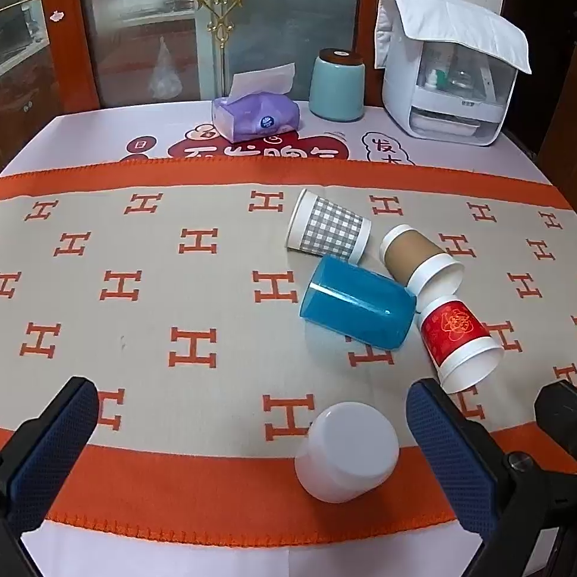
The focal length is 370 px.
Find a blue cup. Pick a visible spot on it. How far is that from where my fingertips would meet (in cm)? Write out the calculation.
Where the fingertips would meet: pixel (247, 373), depth ≈ 13.1 cm
Blue cup: pixel (357, 302), depth ≈ 32.1 cm
Forward = object depth − fingertip depth = 32.1 − 13.1 = 19.0 cm
Right of the fingertips ≈ 9.9 cm
Down from the fingertips ≈ -1.3 cm
Distance = √(forward² + right² + down²) = √(19.0² + 9.9² + (-1.3)²) = 21.5 cm
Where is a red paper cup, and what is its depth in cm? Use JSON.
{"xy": [466, 353], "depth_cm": 26.9}
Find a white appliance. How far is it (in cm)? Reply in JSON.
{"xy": [452, 58], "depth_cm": 52.1}
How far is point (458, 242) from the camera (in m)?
0.445
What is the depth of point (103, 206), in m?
0.496
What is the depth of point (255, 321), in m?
0.370
